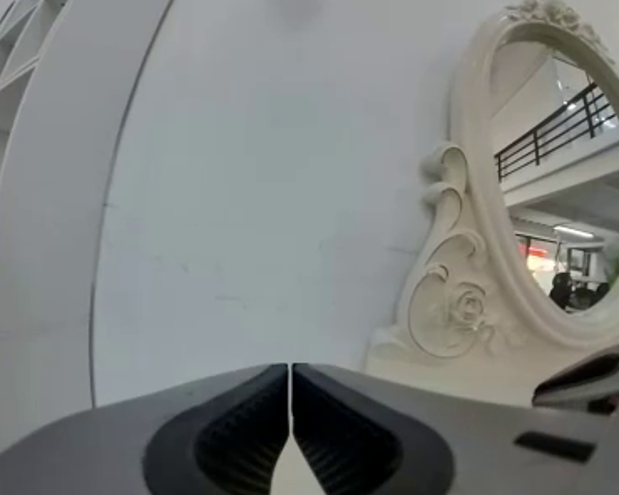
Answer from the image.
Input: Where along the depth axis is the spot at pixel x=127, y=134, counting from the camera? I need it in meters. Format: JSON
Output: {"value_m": 0.472}
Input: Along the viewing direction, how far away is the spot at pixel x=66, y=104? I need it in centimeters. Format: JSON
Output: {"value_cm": 31.7}
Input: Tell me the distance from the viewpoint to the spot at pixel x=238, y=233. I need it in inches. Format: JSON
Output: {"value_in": 17.0}
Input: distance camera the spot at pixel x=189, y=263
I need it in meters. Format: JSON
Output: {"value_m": 0.443}
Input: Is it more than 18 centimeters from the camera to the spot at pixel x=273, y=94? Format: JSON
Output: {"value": true}
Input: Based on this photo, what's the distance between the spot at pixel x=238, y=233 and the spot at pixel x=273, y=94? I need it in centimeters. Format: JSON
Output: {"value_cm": 27.7}
